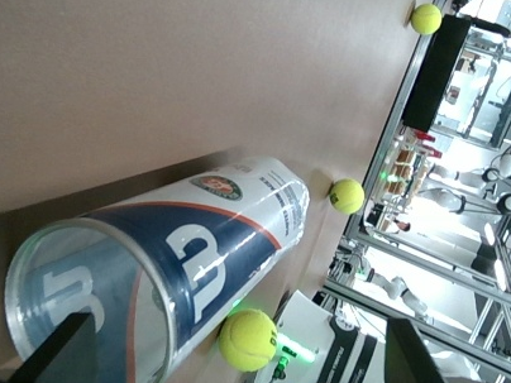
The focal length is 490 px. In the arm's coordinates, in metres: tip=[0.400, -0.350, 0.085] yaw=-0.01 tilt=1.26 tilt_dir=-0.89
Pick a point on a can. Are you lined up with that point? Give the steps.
Can: at (160, 262)
Where the gripper would land if lowered vertically: (43, 243)
Error right in the image ≈ 0.015 m
Error up in the image ≈ -0.005 m
Image right, in the arm's axes = (cos(yaw), sin(yaw)) = (cos(-0.01), sin(-0.01)) = (1.000, -0.010)
Image up, in the arm's axes = (-sin(yaw), cos(yaw)) = (0.010, 1.000)
Move = error right × image right + error up × image up = 0.015 × (1.000, -0.010) + (-0.005) × (0.010, 1.000) = (0.015, -0.005) m
Goal = tip + move = (0.400, -0.350) + (0.015, -0.005) = (0.415, -0.355) m
Length of the move = √(0.015² + (-0.005)²) = 0.016 m
Lined up (within 0.02 m)? 0.016 < 0.02, so yes
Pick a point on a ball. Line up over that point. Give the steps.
Ball: at (247, 340)
Where the gripper would land if lowered vertically: (43, 243)
Error right in the image ≈ 0.095 m
Error up in the image ≈ -0.371 m
Image right, in the arm's axes = (cos(yaw), sin(yaw)) = (cos(-0.01), sin(-0.01)) = (1.000, -0.010)
Image up, in the arm's axes = (-sin(yaw), cos(yaw)) = (0.010, 1.000)
Move = error right × image right + error up × image up = 0.095 × (1.000, -0.010) + (-0.371) × (0.010, 1.000) = (0.091, -0.372) m
Goal = tip + move = (0.400, -0.350) + (0.091, -0.372) = (0.491, -0.722) m
Length of the move = √(0.091² + (-0.372)²) = 0.383 m
Lined up to begin with (within 0.02 m)? 0.383 ≥ 0.02, so no
